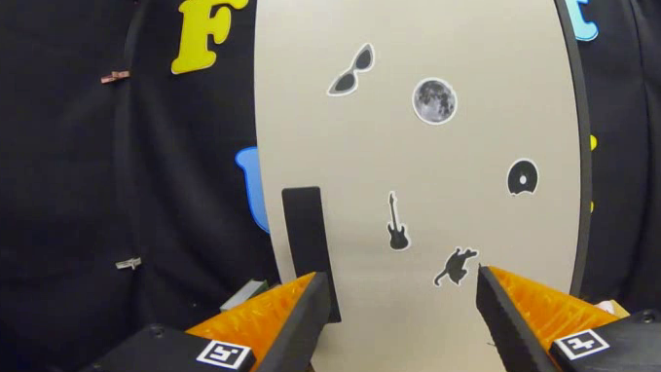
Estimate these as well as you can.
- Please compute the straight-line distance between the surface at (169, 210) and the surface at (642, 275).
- 1.643 m
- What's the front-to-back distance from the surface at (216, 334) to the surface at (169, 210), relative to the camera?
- 0.672 m
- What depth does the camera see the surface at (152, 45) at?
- 0.747 m
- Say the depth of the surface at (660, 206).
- 0.697 m
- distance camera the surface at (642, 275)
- 0.754 m
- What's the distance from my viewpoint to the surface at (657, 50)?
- 0.610 m
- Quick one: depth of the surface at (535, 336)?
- 0.079 m
